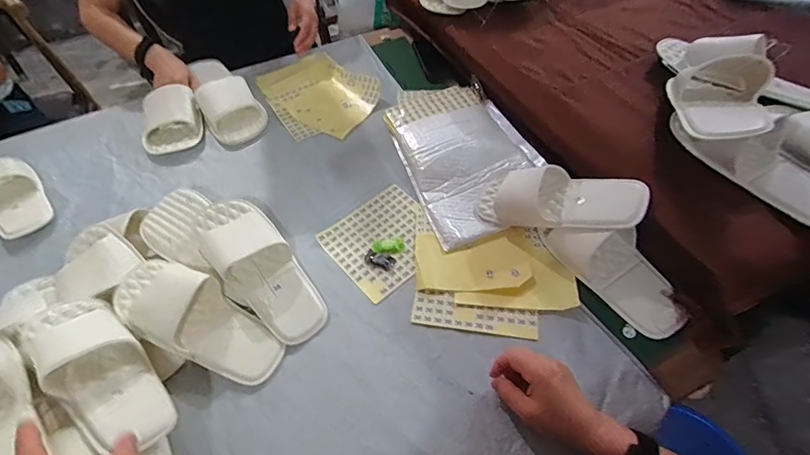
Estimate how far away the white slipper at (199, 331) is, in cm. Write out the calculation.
Edges: (122, 281), (281, 361)
Real size across the view ≈ 23.3 cm
Size in the image = sqrt((281 - 122)^2 + (361 - 281)^2) = 178 px
Focal length ≈ 420 px
Distance from the camera = focal length * real size / size in the image = 420 * 23.3 / 178 = 55.0 cm
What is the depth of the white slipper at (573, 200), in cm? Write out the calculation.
Edges: (482, 197), (650, 196)
Real size across the view ≈ 24.6 cm
Size in the image = sqrt((650 - 482)^2 + (197 - 196)^2) = 168 px
Distance from the camera = focal length * real size / size in the image = 420 * 24.6 / 168 = 61.5 cm
